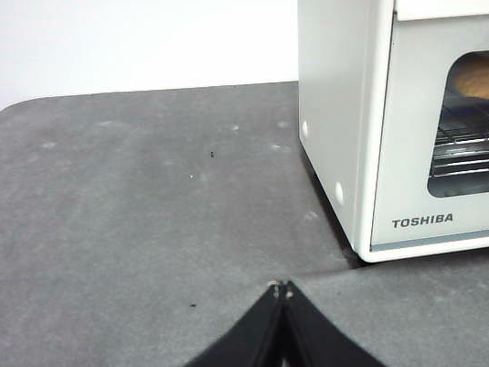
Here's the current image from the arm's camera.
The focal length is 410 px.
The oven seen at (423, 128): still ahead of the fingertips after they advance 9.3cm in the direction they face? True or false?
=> True.
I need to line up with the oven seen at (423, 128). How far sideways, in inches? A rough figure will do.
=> 3in to the right.
